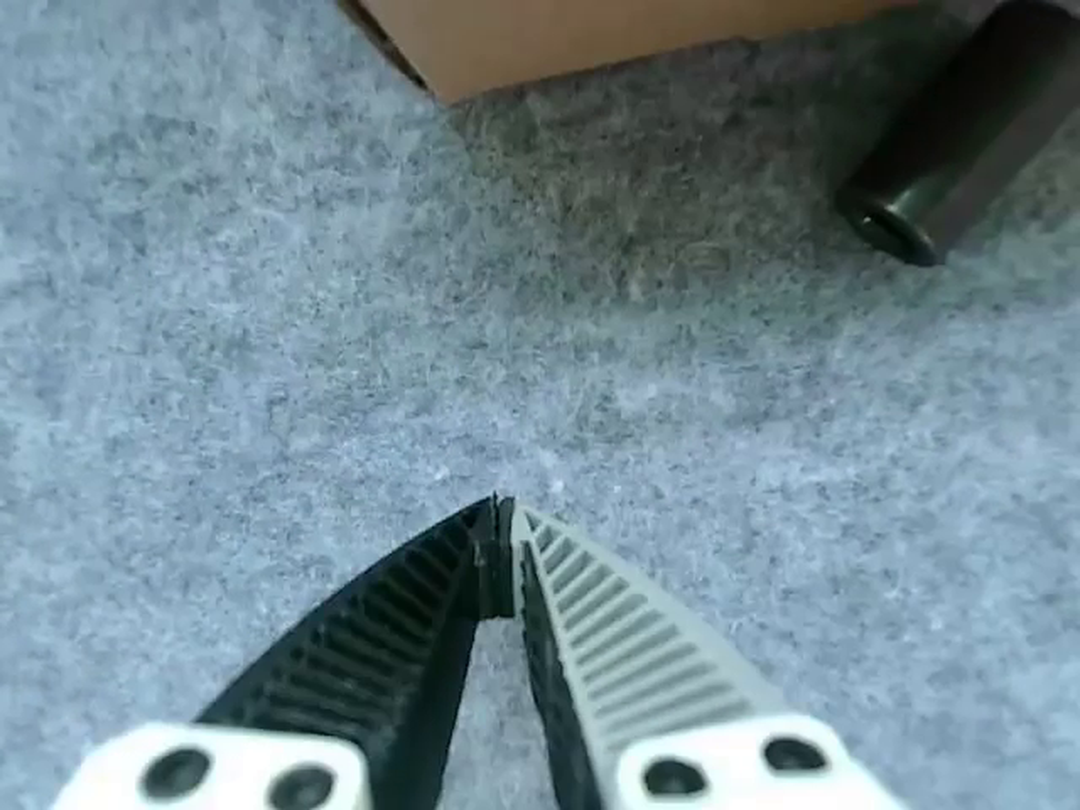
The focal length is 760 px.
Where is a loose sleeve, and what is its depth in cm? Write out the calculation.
Location: (962, 125)
Opposite edges: (923, 87), (1018, 171)
Apparent span = √((1018 - 923)² + (171 - 87)²) = 127 px
True span ≈ 1.7 cm
Distance from the camera = focal length × true span / apparent span = 760 × 1.7 / 127 = 10.2 cm
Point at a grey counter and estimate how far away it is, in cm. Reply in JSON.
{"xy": [203, 302], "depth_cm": 12.9}
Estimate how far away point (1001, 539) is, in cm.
12.2
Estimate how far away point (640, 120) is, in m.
0.12
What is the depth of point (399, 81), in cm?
12.2
